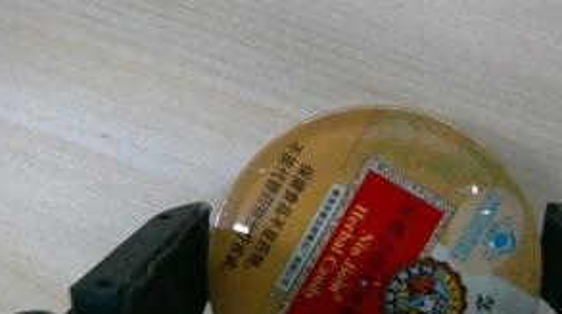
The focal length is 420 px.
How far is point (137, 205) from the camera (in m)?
0.109
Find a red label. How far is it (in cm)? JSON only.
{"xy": [388, 223], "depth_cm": 8.5}
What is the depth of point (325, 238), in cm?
8.5
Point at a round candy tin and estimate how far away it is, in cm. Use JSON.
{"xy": [374, 247], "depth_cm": 8.5}
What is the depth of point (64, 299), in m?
0.111
